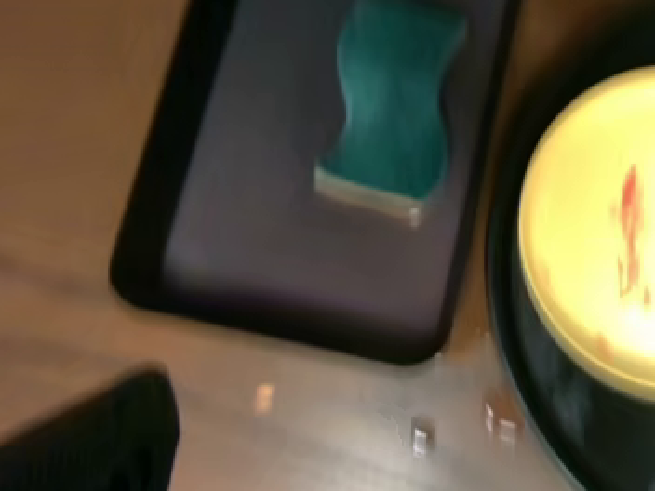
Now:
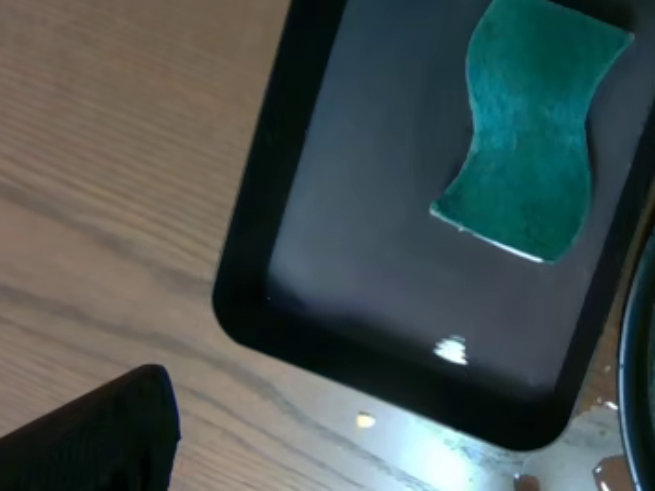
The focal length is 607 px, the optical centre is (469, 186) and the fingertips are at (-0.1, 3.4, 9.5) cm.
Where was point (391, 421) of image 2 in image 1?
[287, 386]
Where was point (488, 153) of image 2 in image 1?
[361, 119]
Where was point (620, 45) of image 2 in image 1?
[458, 31]
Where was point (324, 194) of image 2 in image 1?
[218, 178]
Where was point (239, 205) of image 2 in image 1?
[133, 195]
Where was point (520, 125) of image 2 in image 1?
[386, 96]
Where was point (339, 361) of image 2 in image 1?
[239, 318]
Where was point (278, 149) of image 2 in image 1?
[173, 141]
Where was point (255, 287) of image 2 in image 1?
[154, 270]
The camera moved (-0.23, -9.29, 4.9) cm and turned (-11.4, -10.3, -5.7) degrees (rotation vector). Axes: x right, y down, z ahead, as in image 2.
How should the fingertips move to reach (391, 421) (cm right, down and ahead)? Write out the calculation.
In image 1: (287, 386)
Lens distortion: small
With the camera's turn undone = (287, 386) rotated by (11.4, 10.3, 5.7) degrees = (394, 242)
Parallax in y = 242 − 421 = -179 px
Pixels from centre = 242 − 186 = 56 px
Depth = (focal length × move down − pixels from centre × move ahead) ÷ parallax = (607 × (-9.29) − 56 × 4.9) ÷ (-179) = (-5639.03 − 274.4) ÷ (-179) = -5913.43 ÷ (-179) = 33.0 cm
Right of the camera = (x − centre x) × depth ÷ focal length = (391 − 469) × 33.0 ÷ 607 = -4.2 cm
Down from the camera = (y − centre y) × depth ÷ focal length = (421 − 186) × 33.0 ÷ 607 = 12.8 cm
Offset = (right, down, depth) − fingertips = (-4.2, 12.8, 33.0) − (-0.1, 3.4, 9.5) = (-4.1, 9.4, 23.5) cm
Between the fingers? no
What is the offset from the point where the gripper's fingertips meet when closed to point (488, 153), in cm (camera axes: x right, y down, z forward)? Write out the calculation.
In image 1: (361, 119)
Lens distortion: small
With the camera's turn undone = (361, 119) rotated by (11.4, 10.3, 5.7) degrees = (483, -11)
Parallax in y = -11 − 153 = -164 px
Pixels from centre = -11 − 186 = -197 px
Depth = (focal length × move down − pixels from centre × move ahead) ÷ parallax = (607 × (-9.29) − (-197) × 4.9) ÷ (-164) = (-5639.03 − (-965.3)) ÷ (-164) = -4673.73 ÷ (-164) = 28.5 cm
Right of the camera = (x − centre x) × depth ÷ focal length = (488 − 469) × 28.5 ÷ 607 = 0.9 cm
Down from the camera = (y − centre y) × depth ÷ focal length = (153 − 186) × 28.5 ÷ 607 = -1.5 cm
Offset = (right, down, depth) − fingertips = (0.9, -1.5, 28.5) − (-0.1, 3.4, 9.5) = (1.0, -4.9, 19.0) cm
Between the fingers? no
